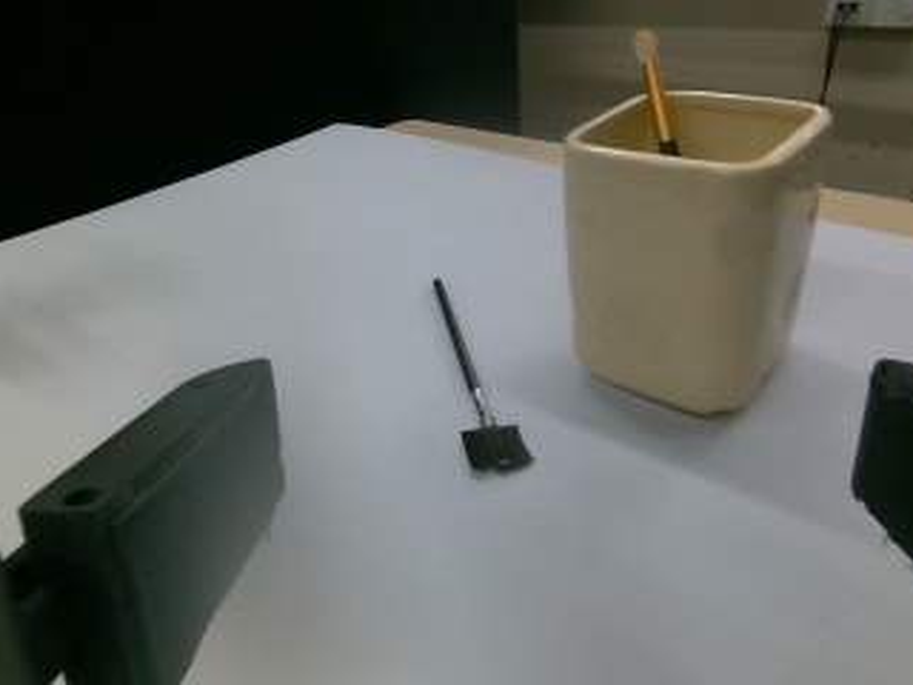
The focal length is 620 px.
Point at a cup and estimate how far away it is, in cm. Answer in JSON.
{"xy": [689, 226], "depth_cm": 20.8}
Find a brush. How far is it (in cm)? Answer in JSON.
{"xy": [646, 38], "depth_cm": 26.2}
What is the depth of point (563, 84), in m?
1.70
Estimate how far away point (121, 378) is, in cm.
32.8
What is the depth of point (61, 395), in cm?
32.1
